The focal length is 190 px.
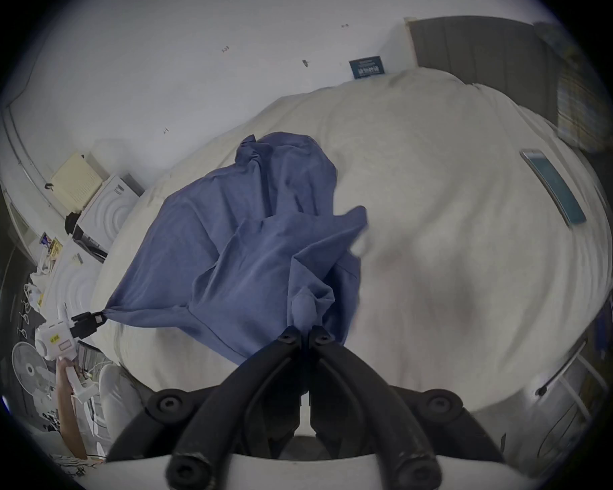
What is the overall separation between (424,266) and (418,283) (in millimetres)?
18

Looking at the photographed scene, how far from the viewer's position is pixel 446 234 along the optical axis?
0.169m

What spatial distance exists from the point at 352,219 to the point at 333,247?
0.053m

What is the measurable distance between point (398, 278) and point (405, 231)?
5.6 cm

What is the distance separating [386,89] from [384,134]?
0.335 meters

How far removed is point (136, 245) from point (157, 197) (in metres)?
0.308

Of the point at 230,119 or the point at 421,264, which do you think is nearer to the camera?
the point at 421,264

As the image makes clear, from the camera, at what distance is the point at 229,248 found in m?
0.238

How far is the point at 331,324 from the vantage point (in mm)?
165

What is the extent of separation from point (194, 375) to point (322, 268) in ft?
0.743

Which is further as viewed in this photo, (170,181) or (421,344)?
(170,181)

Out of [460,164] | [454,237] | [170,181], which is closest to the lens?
[454,237]

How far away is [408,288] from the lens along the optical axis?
6.31 inches

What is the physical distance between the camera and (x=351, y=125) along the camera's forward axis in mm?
360

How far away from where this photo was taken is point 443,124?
259 mm

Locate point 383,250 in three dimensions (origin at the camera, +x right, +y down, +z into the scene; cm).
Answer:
(8.2, 0.6, 19.1)

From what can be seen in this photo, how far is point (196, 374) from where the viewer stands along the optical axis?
0.188m

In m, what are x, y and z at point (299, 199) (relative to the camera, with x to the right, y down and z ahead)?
(-0.011, -0.067, 0.274)

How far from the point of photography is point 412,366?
4.89 inches

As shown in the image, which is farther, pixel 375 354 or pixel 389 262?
pixel 389 262

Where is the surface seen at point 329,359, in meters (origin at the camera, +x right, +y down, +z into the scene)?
(0.010, 0.050, 0.073)

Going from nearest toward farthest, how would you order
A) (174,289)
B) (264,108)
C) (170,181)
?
(174,289)
(170,181)
(264,108)

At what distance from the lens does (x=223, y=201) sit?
34.0 cm
